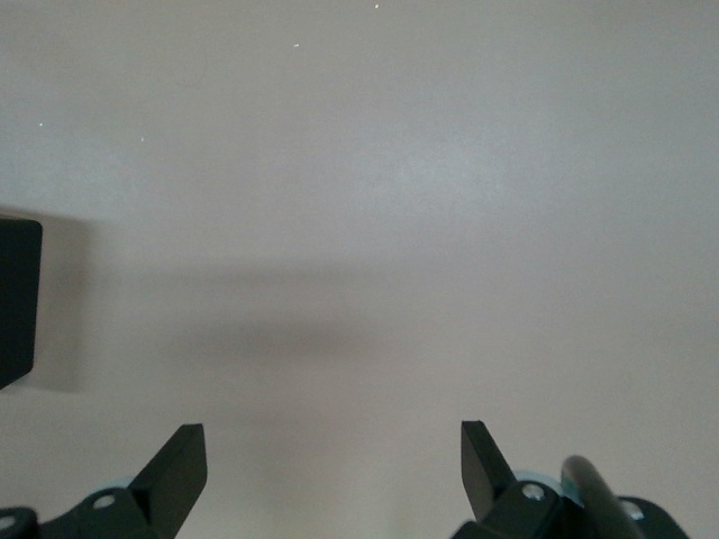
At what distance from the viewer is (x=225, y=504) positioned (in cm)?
64.6

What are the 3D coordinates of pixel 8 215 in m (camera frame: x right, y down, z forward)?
(-0.491, -0.078, 0.597)

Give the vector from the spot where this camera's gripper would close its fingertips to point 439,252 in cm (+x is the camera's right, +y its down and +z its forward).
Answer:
(11.6, -8.6, 42.9)

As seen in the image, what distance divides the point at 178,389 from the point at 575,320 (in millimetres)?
572

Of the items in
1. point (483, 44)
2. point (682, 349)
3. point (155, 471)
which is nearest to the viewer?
point (155, 471)

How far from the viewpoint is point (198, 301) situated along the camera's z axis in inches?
23.98

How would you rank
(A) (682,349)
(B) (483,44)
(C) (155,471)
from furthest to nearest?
(A) (682,349) > (B) (483,44) > (C) (155,471)

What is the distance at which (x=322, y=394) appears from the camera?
0.622m

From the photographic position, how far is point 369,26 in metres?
0.560

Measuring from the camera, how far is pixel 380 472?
63.4cm

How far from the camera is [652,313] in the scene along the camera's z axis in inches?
23.47

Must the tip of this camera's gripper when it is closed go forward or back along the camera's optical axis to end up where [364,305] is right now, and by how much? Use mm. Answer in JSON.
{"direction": "forward", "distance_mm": 441}

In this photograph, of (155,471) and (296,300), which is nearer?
(155,471)

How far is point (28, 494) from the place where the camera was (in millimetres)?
650

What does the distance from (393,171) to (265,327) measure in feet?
0.915

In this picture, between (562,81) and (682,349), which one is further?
(682,349)

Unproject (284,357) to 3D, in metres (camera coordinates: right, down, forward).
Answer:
(-0.110, 0.122, 0.616)

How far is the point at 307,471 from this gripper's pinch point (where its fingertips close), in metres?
0.532

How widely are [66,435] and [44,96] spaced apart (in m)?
0.482

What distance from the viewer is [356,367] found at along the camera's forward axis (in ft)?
2.019

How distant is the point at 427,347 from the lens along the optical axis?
61.0 centimetres

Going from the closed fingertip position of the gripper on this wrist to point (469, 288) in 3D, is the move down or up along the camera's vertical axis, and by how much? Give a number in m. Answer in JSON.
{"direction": "up", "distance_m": 0.037}

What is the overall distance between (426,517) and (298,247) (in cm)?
44.0

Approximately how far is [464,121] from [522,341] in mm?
311

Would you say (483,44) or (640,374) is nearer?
(483,44)

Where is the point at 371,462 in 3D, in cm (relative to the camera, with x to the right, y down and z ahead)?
(1.3, 27.9, 63.2)

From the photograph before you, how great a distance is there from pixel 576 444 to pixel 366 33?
0.639 meters
